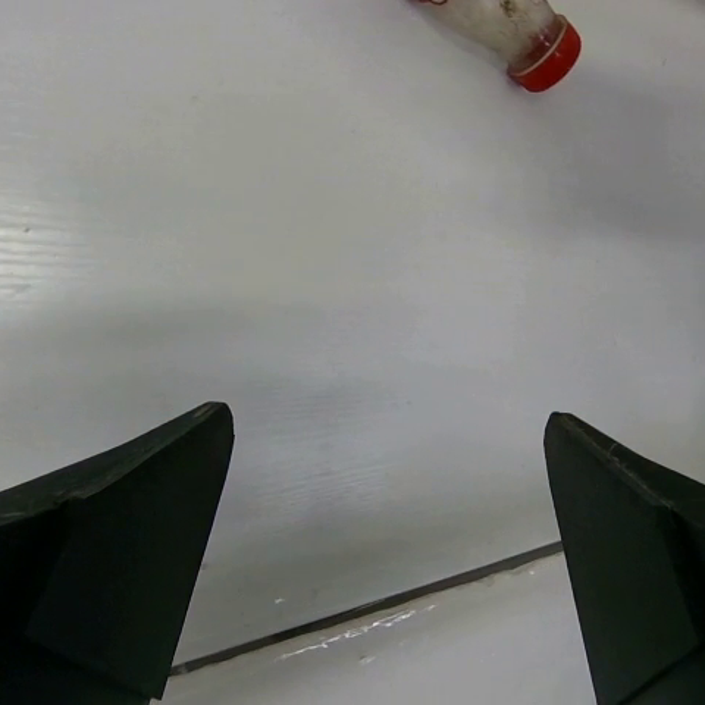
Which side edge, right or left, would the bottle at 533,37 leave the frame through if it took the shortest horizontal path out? Right
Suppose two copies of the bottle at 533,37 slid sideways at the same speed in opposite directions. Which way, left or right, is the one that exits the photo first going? Right
